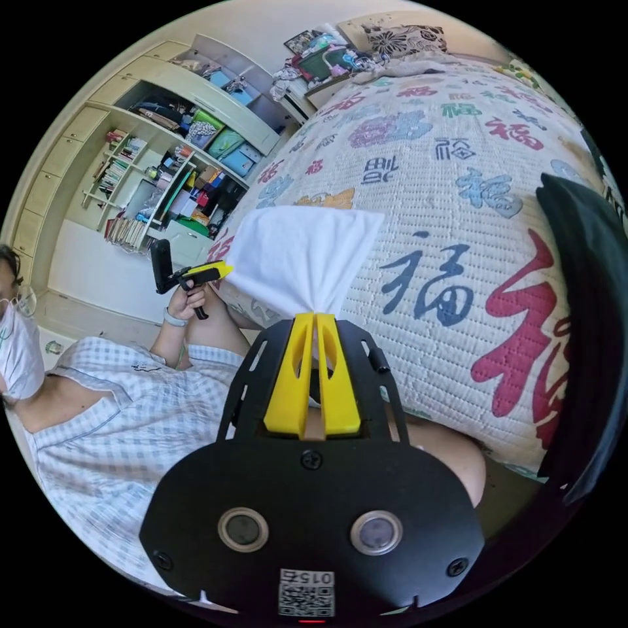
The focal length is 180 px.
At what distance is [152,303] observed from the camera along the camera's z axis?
5.899 feet

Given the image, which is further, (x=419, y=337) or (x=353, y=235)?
(x=353, y=235)

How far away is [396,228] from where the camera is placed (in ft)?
0.60

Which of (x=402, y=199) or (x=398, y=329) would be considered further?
(x=402, y=199)

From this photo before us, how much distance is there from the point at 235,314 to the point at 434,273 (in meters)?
0.57

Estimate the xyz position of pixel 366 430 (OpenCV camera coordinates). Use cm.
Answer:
(1.9, 4.0, 5.7)

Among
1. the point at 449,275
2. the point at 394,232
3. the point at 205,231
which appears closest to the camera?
the point at 449,275

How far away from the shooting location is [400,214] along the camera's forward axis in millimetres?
182

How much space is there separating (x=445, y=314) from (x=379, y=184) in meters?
0.20

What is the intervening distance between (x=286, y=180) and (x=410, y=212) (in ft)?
1.20

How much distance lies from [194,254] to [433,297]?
208.1cm

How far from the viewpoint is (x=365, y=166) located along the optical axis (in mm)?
233

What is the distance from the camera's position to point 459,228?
137 mm

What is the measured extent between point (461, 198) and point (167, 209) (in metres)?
2.15

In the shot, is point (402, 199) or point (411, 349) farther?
point (402, 199)

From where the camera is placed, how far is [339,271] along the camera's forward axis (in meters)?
0.20

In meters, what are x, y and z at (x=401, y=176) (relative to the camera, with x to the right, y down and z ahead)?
(0.118, -0.193, 0.189)

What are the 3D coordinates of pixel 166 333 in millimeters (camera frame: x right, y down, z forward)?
(-375, 38, 374)

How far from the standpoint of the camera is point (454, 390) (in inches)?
4.75

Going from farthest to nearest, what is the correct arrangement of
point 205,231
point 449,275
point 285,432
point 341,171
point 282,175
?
point 205,231 > point 282,175 > point 341,171 > point 449,275 > point 285,432

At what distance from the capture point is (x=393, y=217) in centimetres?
18.7

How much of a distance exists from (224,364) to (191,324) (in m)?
0.15

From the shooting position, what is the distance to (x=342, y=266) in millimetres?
199
